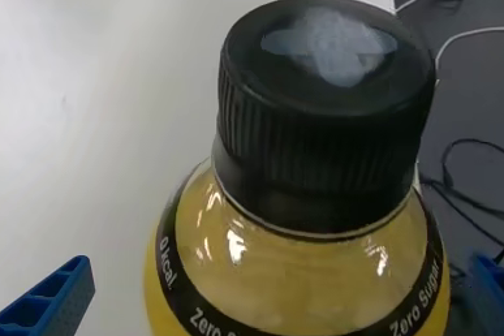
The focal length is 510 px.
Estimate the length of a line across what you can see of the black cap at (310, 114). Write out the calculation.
Actual size ≈ 2.9 cm
Endpoints: (218, 106), (423, 124)
Size in the image = √((423 - 218)² + (124 - 106)²) = 206 px
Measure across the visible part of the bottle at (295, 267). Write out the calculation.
Actual size ≈ 5.6 cm
Endpoints: (145, 278), (443, 257)
Size in the image = √((443 - 145)² + (278 - 257)²) = 299 px
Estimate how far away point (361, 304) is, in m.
0.081
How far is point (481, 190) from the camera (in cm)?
128.7
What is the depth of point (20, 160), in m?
0.322
